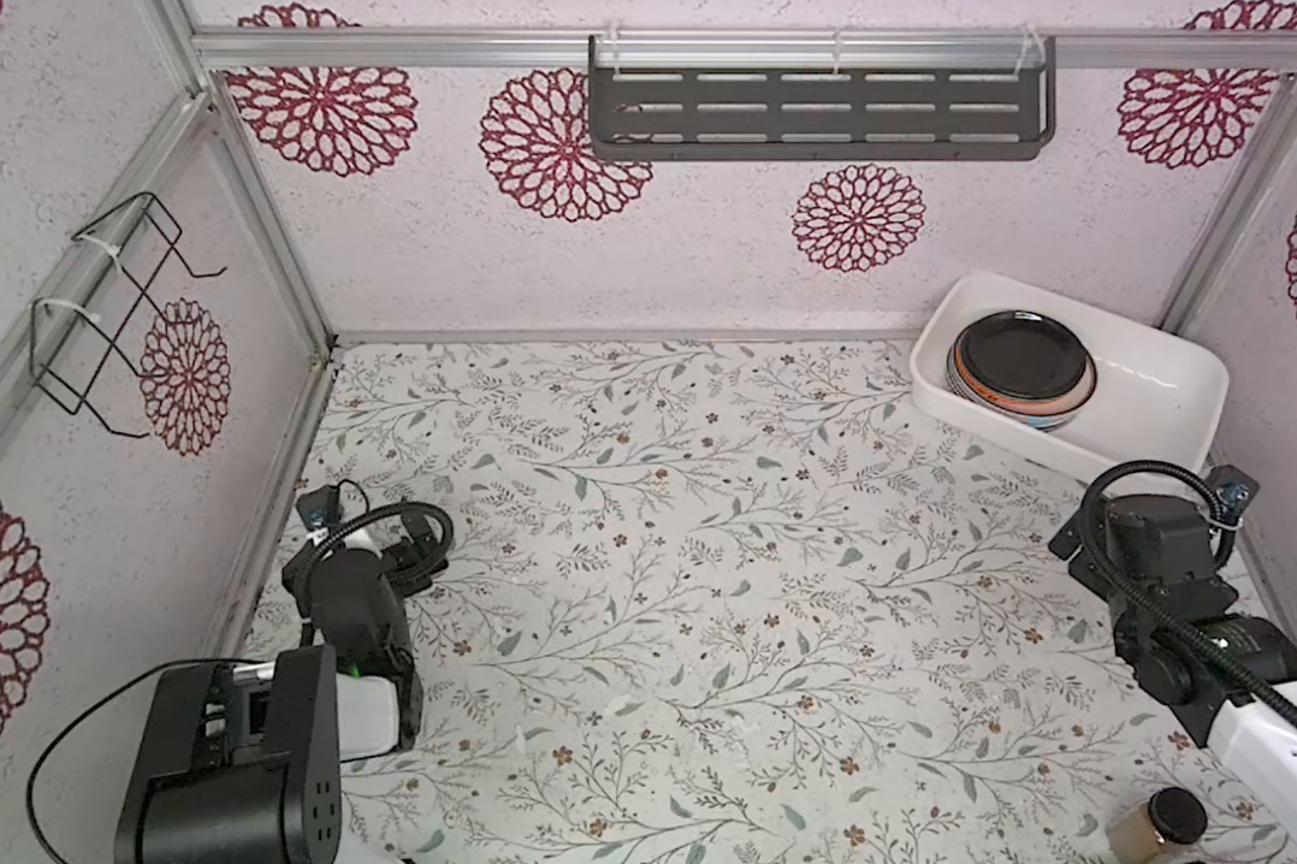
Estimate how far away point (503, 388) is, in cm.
119.5
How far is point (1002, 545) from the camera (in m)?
1.035
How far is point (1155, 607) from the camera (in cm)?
59.5
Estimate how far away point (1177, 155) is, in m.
1.088
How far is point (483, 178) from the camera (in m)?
1.097
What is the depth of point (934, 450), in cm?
112.4
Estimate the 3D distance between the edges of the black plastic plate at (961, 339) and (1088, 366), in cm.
15.8
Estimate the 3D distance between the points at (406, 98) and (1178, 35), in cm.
85.0
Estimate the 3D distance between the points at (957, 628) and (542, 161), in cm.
72.4
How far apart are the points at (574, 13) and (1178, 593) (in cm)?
78.7
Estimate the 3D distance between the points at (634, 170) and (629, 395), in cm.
28.6
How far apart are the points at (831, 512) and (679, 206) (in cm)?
42.8
